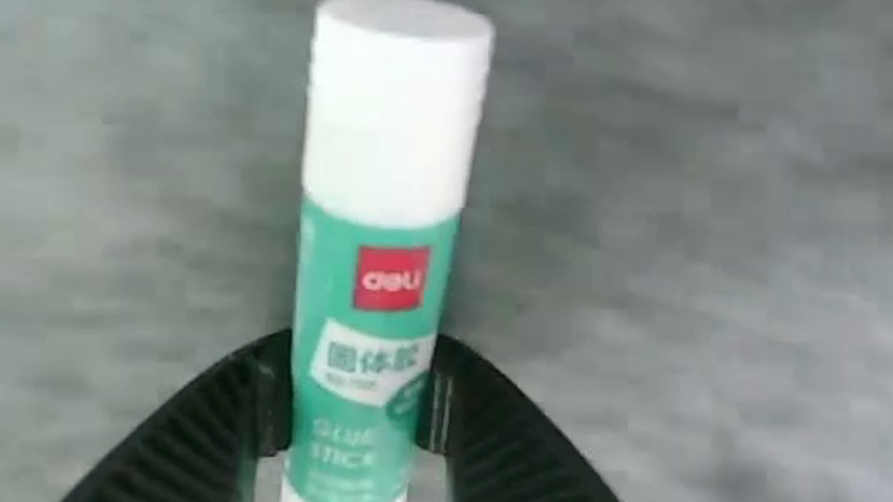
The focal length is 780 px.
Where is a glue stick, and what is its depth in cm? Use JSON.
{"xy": [400, 63], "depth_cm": 8.3}
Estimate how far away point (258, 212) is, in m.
0.113
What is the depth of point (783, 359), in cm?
11.7
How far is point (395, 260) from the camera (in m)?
0.096
